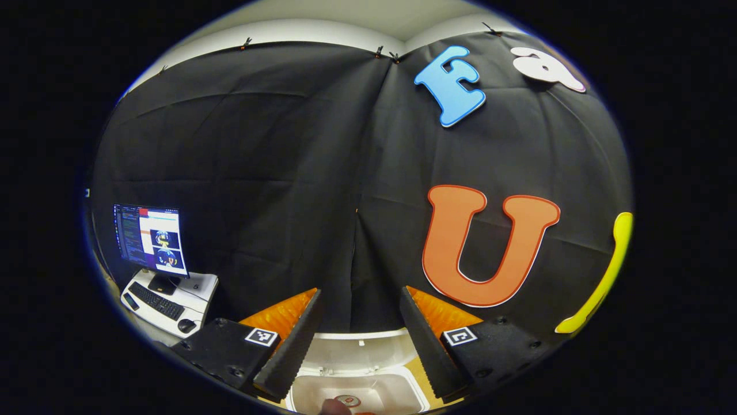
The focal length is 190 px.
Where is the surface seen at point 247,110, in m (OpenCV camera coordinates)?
(-0.420, -0.406, 0.450)

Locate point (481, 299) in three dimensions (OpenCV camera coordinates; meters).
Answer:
(0.247, 0.211, 0.299)

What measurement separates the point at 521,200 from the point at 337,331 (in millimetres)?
845

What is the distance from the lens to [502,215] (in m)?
0.292

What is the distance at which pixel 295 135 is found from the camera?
0.530m

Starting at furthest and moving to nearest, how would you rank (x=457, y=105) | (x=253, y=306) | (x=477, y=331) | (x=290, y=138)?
(x=253, y=306) → (x=290, y=138) → (x=457, y=105) → (x=477, y=331)

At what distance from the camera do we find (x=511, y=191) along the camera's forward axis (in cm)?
27.7

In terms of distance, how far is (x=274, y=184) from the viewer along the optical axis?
0.552m

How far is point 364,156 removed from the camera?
586 mm

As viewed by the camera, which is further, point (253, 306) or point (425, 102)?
point (253, 306)

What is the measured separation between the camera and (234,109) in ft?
1.405

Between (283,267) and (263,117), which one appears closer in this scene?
(263,117)

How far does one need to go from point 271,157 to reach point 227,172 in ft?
0.598

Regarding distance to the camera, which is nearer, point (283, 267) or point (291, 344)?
point (291, 344)

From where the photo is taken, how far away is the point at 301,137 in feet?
1.760

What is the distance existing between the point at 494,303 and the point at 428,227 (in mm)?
267

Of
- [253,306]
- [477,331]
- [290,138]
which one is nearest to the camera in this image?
[477,331]

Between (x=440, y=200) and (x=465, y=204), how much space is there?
0.067 meters

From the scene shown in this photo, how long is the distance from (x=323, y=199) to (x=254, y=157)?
0.297 m

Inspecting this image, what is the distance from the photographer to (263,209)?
1.853 ft

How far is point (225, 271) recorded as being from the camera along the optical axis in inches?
22.96

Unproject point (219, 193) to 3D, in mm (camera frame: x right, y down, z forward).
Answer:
(-535, -80, 506)

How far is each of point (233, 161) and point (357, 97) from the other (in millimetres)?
501
